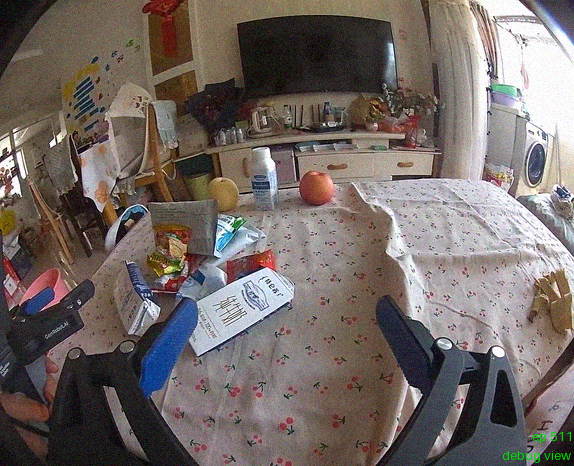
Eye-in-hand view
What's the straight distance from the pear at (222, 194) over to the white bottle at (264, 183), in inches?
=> 4.0
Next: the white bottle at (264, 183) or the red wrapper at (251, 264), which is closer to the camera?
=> red wrapper
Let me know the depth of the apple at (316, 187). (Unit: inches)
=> 17.9
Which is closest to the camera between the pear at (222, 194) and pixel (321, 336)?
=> pixel (321, 336)
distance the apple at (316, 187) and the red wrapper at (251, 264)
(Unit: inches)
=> 9.3
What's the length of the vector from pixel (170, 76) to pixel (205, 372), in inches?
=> 80.7
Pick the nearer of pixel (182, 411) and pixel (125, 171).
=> pixel (182, 411)
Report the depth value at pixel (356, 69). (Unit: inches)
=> 50.2
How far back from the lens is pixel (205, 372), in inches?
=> 7.6
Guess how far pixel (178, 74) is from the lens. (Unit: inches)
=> 50.4
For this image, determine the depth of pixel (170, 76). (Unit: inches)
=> 50.4
